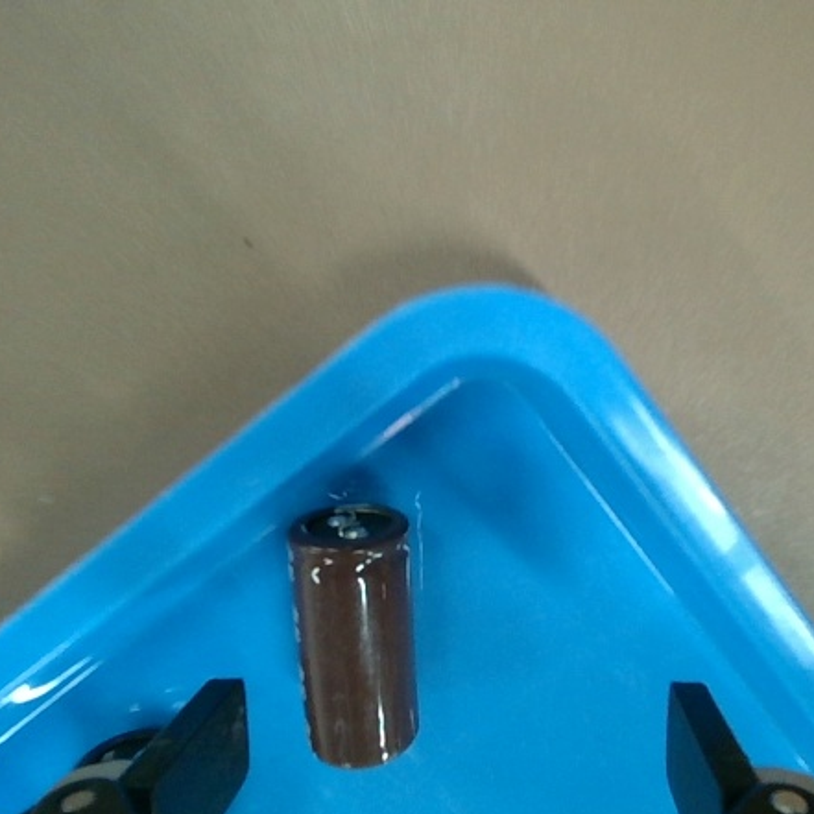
Centering the tool tip on the dark cylindrical electrolytic capacitor at pixel <351, 554> calls for a sideways translation of 2.1cm left.
To point straight at the dark cylindrical electrolytic capacitor at pixel <351, 554>, the robot's hand shifts in its camera picture up.
From the viewpoint of this photo, the dark cylindrical electrolytic capacitor at pixel <351, 554> is 15.0cm away.
